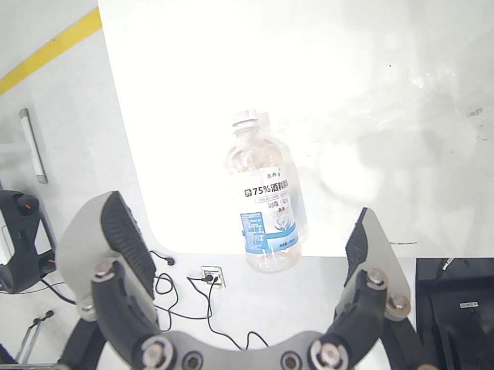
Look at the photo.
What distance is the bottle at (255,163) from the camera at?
24.3 centimeters
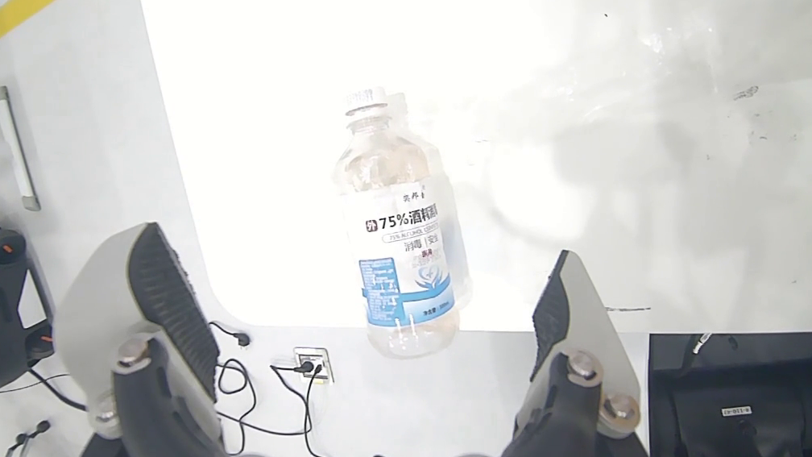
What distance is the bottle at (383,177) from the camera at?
24.2 centimeters
